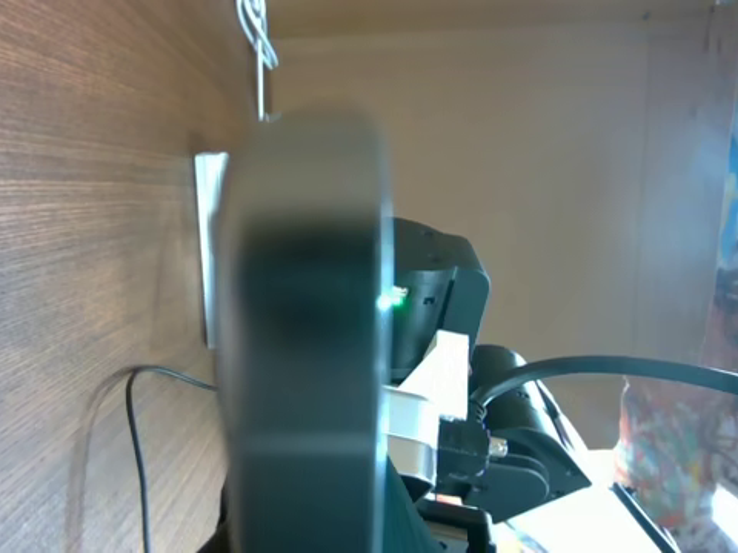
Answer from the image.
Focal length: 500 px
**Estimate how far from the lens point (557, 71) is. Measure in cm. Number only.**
85.5

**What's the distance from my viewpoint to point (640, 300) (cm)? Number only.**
94.4

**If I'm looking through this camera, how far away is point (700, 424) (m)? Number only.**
2.684

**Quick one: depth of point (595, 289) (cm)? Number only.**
93.7

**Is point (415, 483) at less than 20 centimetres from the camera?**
Yes.

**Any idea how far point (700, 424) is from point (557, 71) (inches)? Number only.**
100.6

